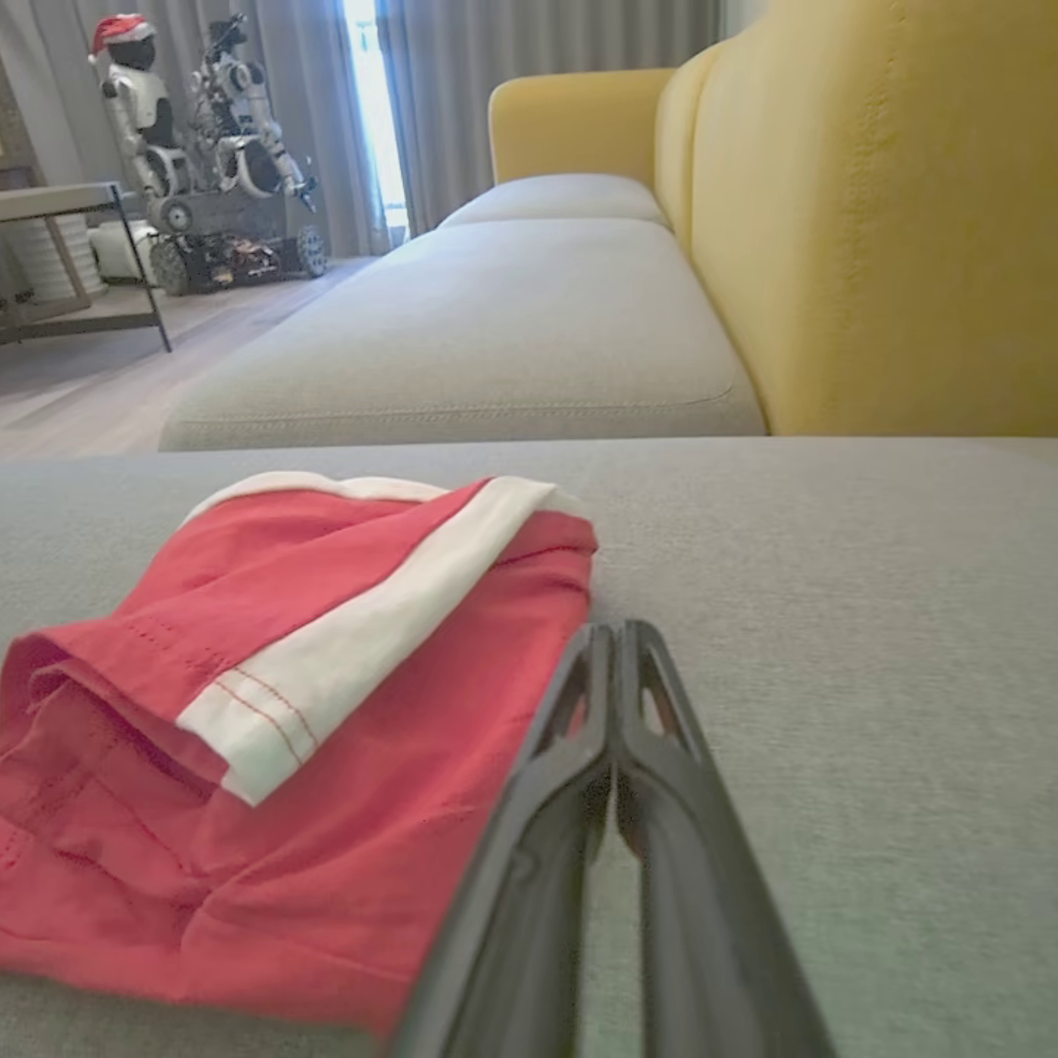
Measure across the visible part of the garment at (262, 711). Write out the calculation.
Real size ~ 15.6 cm
Edges: (135, 994), (367, 479)
Size in pixels = sqrt((367 - 135)**2 + (994 - 479)**2) = 565 px
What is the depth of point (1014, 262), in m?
0.497
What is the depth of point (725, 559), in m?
0.299
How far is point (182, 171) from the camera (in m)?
3.043
